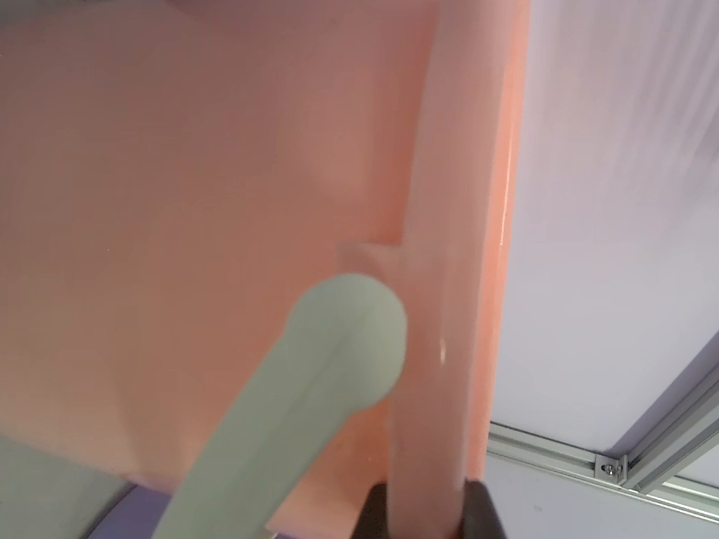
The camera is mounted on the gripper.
camera depth of point column 228, row 151: 11 cm
camera depth of point column 511, row 405: 55 cm
camera depth of point column 107, row 297: 13 cm
camera depth of point column 148, row 213: 12 cm
